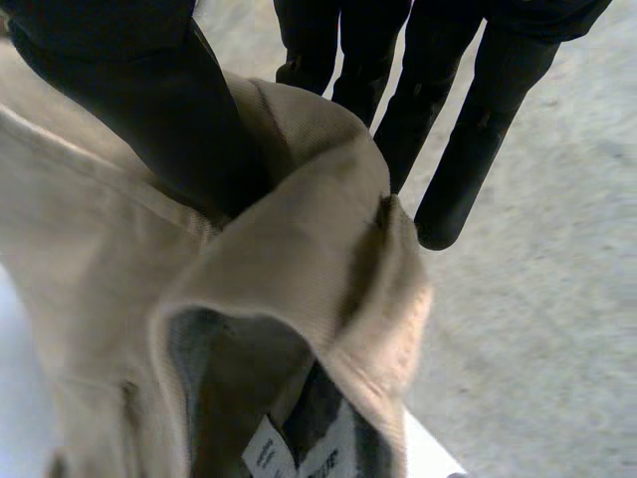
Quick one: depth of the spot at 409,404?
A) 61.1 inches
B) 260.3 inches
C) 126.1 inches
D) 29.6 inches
D
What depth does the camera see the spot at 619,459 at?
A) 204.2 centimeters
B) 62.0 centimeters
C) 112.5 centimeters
B
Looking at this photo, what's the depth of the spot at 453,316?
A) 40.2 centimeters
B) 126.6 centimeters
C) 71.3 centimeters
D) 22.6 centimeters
C
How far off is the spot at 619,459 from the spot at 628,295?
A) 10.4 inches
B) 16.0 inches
A
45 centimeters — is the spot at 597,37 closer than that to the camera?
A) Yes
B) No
B
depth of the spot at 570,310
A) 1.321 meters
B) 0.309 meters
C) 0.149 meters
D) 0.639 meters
D
